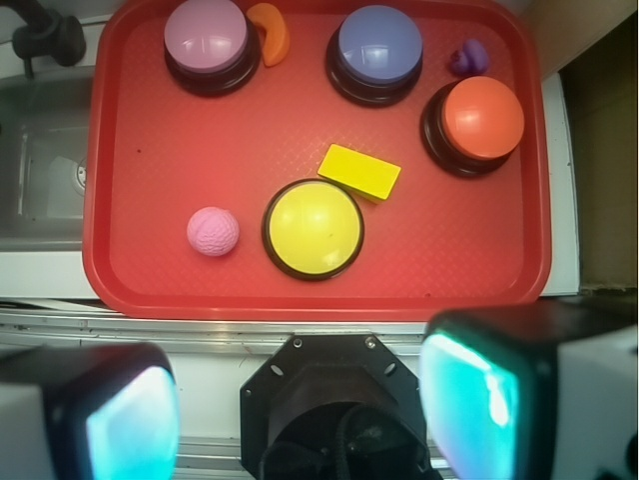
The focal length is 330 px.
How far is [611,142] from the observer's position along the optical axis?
0.28 metres

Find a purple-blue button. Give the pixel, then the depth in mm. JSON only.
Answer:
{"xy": [378, 51], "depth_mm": 268}

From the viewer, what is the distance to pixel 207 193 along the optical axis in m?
0.29

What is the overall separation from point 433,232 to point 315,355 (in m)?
0.15

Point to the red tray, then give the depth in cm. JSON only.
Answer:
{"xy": [449, 271], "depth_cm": 29.4}

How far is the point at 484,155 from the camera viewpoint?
0.873 ft

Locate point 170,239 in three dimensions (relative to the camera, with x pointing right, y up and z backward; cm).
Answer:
(-11.8, 0.5, -28.9)

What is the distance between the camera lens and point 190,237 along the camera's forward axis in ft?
0.85

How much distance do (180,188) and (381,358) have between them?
22.4cm

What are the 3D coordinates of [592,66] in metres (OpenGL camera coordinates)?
(0.284, 0.175, -0.287)

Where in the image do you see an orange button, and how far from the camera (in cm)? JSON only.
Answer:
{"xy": [481, 120], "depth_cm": 26.4}

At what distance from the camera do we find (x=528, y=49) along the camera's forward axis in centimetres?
29.3

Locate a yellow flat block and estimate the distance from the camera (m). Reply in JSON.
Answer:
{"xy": [359, 170], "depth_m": 0.282}

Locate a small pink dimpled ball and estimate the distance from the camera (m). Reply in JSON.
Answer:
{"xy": [212, 230], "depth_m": 0.256}

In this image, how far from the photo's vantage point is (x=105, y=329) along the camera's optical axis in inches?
11.23

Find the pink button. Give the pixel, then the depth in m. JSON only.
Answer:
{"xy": [207, 41], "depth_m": 0.270}

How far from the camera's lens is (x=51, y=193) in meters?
0.29

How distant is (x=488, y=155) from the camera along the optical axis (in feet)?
0.87

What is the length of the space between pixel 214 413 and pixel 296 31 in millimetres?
357

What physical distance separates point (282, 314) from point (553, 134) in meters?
0.33
